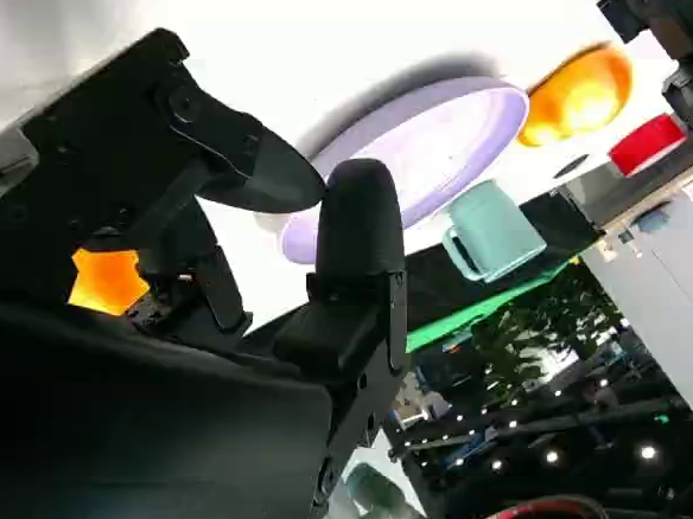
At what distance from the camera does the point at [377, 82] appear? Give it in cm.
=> approx. 23.7 cm
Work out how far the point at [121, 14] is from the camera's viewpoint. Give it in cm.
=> approx. 13.5 cm
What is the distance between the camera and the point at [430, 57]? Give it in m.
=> approx. 0.242 m
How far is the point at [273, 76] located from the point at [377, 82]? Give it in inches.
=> approx. 2.6 in
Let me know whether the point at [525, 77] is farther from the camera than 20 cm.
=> yes
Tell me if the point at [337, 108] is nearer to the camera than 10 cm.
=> no
